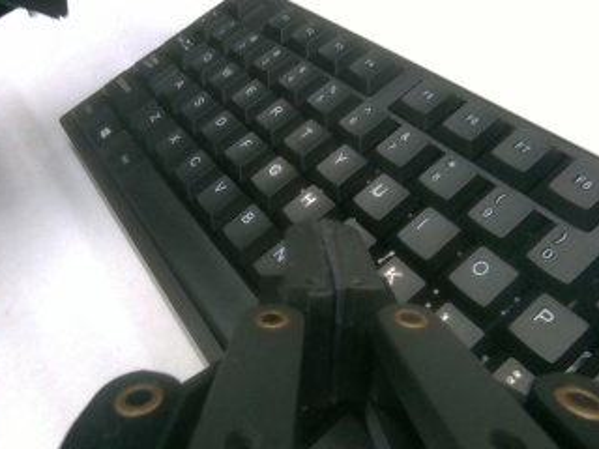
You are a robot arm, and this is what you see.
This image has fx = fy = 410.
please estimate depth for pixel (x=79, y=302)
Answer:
158 millimetres
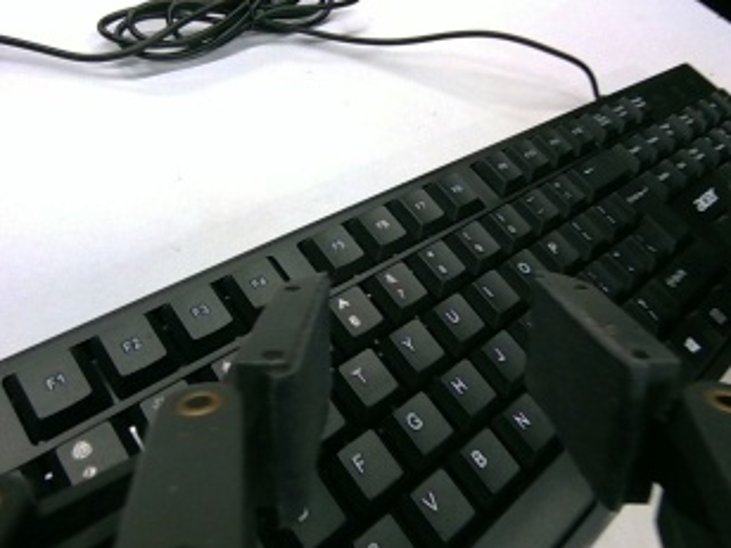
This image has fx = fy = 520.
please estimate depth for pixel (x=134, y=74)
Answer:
225 millimetres
